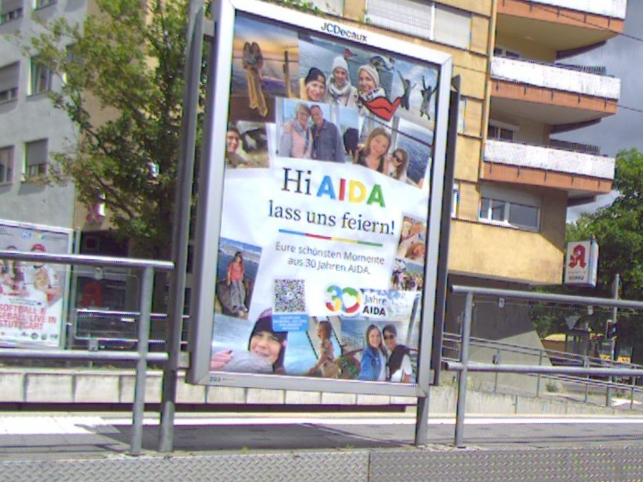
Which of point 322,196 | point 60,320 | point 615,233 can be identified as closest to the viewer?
point 322,196

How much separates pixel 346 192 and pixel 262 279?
640mm

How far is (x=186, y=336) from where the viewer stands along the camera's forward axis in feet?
14.2

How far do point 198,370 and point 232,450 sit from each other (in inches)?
16.5

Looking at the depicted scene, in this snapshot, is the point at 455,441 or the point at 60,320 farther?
the point at 60,320

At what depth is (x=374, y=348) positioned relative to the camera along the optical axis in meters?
4.86

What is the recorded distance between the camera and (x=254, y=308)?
460 cm

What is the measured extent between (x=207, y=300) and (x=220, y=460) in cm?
76

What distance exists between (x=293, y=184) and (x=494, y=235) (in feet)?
87.4

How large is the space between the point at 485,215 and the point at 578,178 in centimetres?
357

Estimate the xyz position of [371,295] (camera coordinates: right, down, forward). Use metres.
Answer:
(0.27, 0.28, 4.78)

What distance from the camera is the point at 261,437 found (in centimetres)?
506

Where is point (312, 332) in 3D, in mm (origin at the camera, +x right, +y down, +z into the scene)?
(-46, 455, 4635)

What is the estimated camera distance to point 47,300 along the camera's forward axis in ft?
48.5

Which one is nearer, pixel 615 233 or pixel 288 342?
pixel 288 342

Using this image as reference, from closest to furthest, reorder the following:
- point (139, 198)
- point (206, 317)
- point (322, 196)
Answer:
1. point (206, 317)
2. point (322, 196)
3. point (139, 198)

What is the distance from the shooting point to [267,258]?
4.62 m

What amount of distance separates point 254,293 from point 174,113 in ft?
3.03

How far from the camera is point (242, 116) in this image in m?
4.59

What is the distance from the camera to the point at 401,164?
4928mm

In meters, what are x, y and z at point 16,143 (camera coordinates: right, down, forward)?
(-10.05, -2.99, 32.32)

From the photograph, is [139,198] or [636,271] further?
[636,271]

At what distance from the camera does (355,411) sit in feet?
22.2
